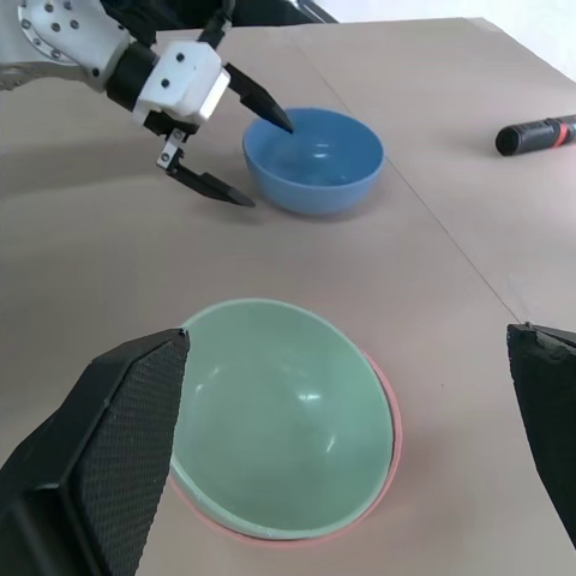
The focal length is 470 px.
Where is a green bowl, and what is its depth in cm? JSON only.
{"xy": [281, 456], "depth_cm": 29.2}
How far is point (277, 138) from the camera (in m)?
0.460
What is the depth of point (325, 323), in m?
0.292
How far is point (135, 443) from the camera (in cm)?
7.3
